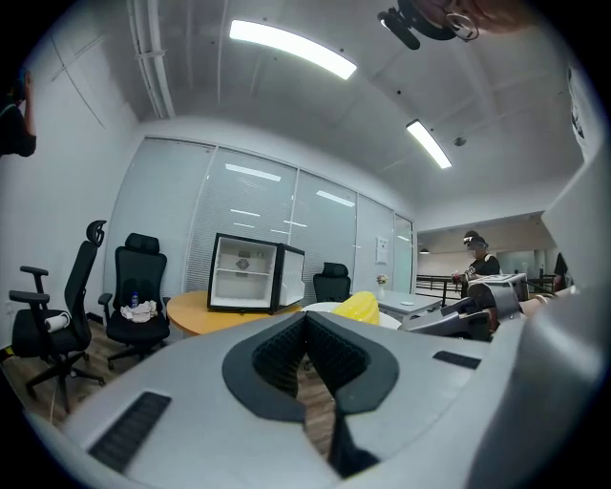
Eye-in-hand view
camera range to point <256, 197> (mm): 1557
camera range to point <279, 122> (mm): 1786
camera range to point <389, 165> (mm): 2747
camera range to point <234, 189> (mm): 1458
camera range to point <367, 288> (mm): 2159
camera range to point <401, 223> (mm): 2896
